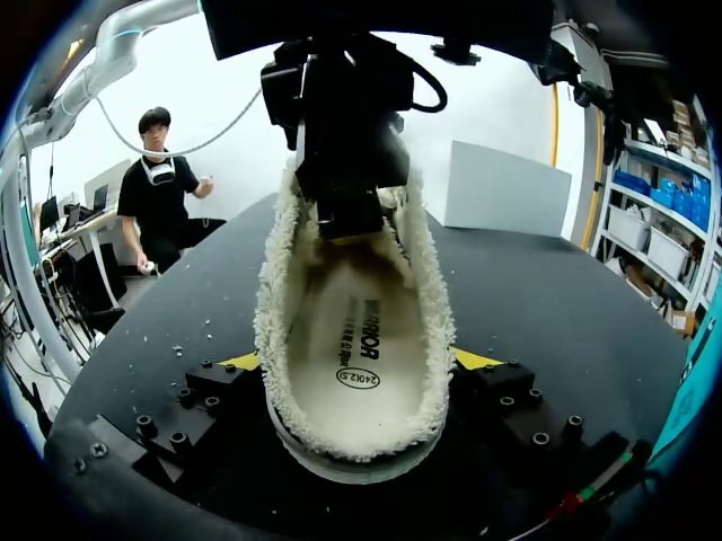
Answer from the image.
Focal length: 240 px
(1) Depth estimate for the spot at pixel <555, 286>, please.
A: 20.3 centimeters B: 31.3 centimeters
Solution: A
(2) Find the distance between the spot at pixel <509, 132> and the camera.
A: 696.6 centimeters B: 121.0 centimeters C: 388.6 centimeters D: 216.8 centimeters
Solution: B
(3) Which one is closer up, the spot at pixel <493, 290> or the spot at pixel <480, 377>?
A: the spot at pixel <480, 377> B: the spot at pixel <493, 290>
Solution: A
(4) Tell me the distance from the viewpoint to the spot at pixel <209, 92>.
A: 97.4 centimeters B: 47.6 centimeters
Solution: A
(5) How far into the scene is the spot at pixel <376, 357>, counting from the camera?
A: 10.1 centimeters B: 6.7 centimeters
Solution: A
(6) i need the depth for the spot at pixel <234, 244>
A: 52.7 centimeters B: 97.6 centimeters C: 28.4 centimeters
Solution: C
